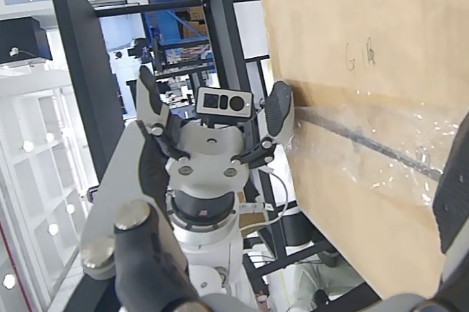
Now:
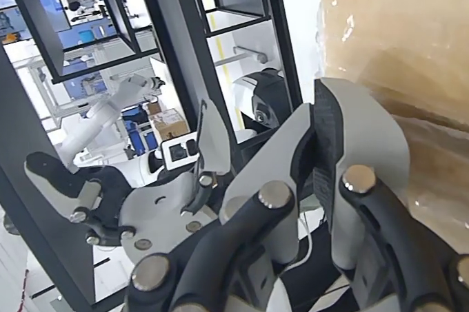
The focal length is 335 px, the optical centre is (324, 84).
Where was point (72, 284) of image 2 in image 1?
hidden
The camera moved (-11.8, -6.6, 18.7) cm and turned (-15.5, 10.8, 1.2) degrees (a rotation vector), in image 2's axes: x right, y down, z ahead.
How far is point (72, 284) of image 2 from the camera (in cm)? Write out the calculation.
Match in image 1: hidden, so can't triangulate
Depth: about 53.3 cm
